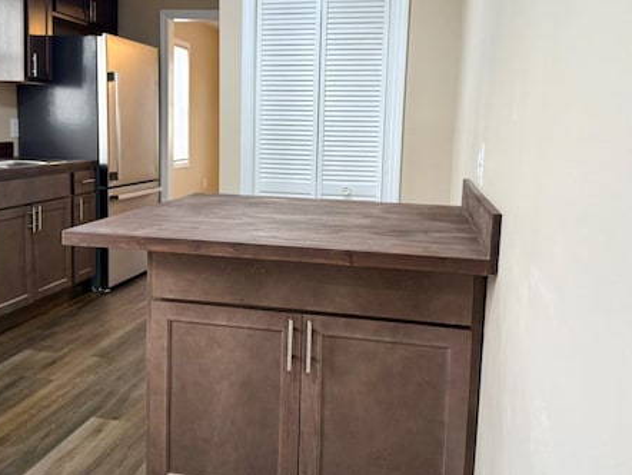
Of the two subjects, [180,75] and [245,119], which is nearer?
[245,119]

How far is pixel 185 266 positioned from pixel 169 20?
13.4 ft

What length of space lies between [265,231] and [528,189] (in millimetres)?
807

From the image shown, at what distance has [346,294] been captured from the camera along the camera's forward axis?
1.70 meters

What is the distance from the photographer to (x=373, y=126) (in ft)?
11.8

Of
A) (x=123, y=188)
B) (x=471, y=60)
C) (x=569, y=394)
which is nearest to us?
(x=569, y=394)

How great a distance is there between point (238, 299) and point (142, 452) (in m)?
0.97

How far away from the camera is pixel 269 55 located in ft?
11.9

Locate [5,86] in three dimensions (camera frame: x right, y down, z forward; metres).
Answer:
(-2.24, -1.09, 4.18)

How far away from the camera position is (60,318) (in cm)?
390

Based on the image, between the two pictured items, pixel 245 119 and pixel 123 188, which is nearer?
pixel 245 119

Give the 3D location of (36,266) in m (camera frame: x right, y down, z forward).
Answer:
(-1.78, 0.19, 3.77)

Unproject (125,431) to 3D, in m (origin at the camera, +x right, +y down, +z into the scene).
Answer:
(-0.79, 0.79, 2.49)

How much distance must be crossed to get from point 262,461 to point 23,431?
1205mm

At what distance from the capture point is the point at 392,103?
355 centimetres

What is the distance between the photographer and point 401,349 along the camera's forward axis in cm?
170

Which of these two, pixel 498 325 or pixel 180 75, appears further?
pixel 180 75

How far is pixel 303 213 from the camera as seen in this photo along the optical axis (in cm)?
212

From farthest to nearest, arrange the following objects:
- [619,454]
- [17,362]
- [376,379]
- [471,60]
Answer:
[17,362] → [471,60] → [376,379] → [619,454]

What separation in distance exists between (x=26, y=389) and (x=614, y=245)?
2.82m

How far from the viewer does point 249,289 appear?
174cm

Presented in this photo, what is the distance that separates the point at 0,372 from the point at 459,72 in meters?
2.85

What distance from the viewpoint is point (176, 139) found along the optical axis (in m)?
6.84
